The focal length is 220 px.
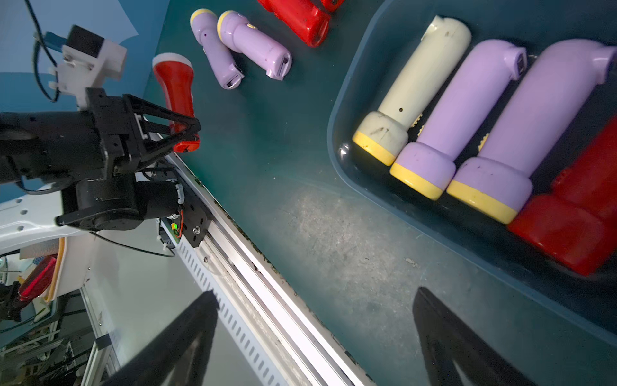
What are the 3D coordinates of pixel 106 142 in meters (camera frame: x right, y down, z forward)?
(-0.184, -0.035, 0.197)

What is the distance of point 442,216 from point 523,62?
0.416ft

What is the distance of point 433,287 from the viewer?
8.23 inches

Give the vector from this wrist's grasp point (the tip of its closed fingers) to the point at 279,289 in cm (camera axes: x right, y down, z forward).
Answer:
(-3.9, 8.4, 20.1)

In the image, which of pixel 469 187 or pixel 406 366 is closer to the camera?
pixel 469 187

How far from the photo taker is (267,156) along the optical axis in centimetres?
31.5

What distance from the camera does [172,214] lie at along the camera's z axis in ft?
1.289

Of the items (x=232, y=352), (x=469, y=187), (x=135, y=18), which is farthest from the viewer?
(x=135, y=18)

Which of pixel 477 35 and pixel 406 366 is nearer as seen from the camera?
pixel 477 35

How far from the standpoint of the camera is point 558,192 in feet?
0.484

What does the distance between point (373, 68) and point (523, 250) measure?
192mm

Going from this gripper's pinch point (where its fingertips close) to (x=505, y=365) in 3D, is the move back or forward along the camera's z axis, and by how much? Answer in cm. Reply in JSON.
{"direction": "back", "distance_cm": 3.6}

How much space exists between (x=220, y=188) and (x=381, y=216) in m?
0.262

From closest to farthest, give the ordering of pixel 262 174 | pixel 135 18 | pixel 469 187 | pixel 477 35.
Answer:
1. pixel 469 187
2. pixel 477 35
3. pixel 262 174
4. pixel 135 18

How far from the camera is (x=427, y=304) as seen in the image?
0.085 m

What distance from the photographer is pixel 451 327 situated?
7.1 cm

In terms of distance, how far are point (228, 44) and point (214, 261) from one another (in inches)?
12.45

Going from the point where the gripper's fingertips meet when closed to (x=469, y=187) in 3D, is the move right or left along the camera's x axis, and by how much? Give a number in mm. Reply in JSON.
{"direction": "right", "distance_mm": 121}

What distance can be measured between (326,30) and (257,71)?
119mm

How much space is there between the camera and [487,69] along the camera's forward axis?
16.4cm

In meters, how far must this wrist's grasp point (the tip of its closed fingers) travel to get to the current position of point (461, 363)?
0.055

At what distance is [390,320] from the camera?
0.749 feet

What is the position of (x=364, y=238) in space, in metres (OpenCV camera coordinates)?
(0.064, 0.057, 0.244)

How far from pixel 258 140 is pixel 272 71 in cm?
9.1

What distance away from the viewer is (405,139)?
0.199 metres

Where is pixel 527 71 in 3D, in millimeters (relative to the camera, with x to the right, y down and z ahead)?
(180, -86, 176)
